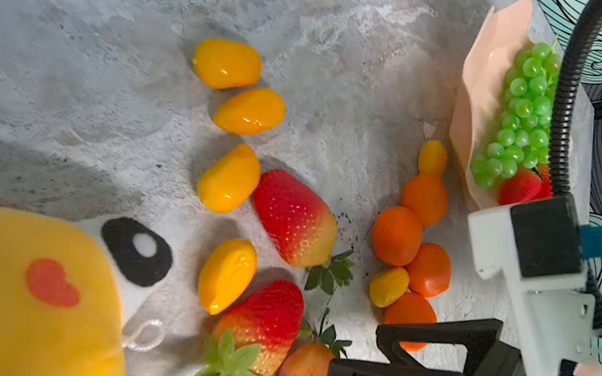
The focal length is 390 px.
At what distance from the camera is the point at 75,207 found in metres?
0.199

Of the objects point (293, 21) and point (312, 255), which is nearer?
point (312, 255)

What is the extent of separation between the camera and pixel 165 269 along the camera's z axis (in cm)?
18.0

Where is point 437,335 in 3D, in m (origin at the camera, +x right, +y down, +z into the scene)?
(0.083, 0.084, 0.225)

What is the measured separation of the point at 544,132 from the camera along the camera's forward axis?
380 mm

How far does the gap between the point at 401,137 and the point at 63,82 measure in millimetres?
230

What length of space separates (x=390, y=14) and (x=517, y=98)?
17.8 cm

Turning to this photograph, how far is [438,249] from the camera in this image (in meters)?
0.313

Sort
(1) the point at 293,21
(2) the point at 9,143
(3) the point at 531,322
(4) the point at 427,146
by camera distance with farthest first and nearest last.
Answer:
(4) the point at 427,146 > (1) the point at 293,21 > (2) the point at 9,143 > (3) the point at 531,322

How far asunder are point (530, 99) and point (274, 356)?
35.8 cm

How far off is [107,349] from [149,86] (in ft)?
0.413

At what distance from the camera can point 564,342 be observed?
0.510ft

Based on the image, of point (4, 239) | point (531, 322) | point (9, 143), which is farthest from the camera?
point (9, 143)

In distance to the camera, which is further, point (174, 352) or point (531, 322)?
point (174, 352)

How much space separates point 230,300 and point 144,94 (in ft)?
0.342

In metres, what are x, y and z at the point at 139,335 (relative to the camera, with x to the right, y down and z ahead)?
(-0.063, 0.057, 0.181)

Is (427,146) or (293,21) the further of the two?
(427,146)

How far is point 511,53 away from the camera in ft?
1.314

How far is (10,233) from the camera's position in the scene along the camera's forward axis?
0.446 ft

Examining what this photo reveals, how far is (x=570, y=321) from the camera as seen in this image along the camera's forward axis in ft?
0.506

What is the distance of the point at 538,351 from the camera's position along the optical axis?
5.92 inches

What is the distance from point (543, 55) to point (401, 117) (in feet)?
0.624

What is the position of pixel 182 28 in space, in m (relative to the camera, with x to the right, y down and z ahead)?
(-0.058, -0.077, 0.230)
